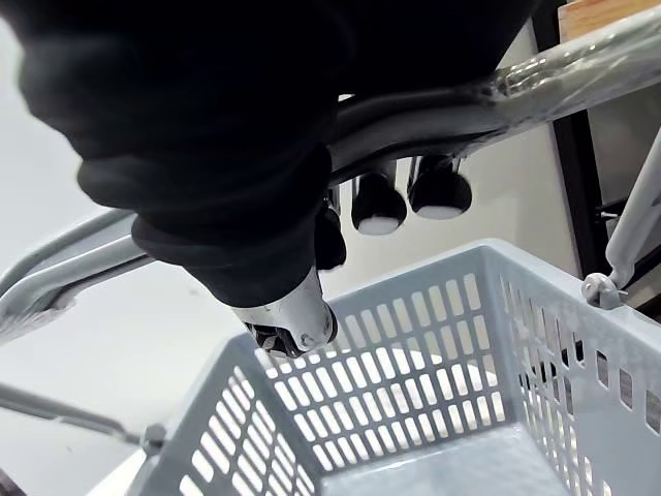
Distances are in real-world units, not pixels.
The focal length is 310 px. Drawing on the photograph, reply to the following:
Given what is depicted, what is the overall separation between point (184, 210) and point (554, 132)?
0.785 meters

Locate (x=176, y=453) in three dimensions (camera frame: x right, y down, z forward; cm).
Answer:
(-9.8, 13.0, 20.8)

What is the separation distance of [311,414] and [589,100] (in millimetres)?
341

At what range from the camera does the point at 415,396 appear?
33.5 cm

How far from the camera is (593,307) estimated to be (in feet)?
0.508

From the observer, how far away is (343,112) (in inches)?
2.88

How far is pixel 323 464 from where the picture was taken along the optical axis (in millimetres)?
344

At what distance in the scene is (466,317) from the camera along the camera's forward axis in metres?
0.289

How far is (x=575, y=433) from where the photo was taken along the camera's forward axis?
210mm

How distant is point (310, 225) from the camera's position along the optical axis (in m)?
0.080

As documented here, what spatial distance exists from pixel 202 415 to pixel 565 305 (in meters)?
0.256

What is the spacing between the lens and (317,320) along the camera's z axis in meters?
0.126

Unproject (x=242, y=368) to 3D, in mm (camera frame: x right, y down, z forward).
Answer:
(-76, 103, 295)

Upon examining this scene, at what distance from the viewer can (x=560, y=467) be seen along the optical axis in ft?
0.774

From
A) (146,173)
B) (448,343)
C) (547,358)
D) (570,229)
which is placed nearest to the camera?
(146,173)

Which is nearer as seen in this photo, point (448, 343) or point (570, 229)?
point (448, 343)

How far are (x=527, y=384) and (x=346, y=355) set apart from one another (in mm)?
161

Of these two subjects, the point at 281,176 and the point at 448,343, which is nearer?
the point at 281,176

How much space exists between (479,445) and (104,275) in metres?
0.352

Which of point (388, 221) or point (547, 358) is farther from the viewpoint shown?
point (547, 358)

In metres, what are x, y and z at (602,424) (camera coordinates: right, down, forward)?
(0.162, 0.095, 0.176)

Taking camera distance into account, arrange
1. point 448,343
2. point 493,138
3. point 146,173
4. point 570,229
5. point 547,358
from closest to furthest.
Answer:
point 146,173, point 493,138, point 547,358, point 448,343, point 570,229
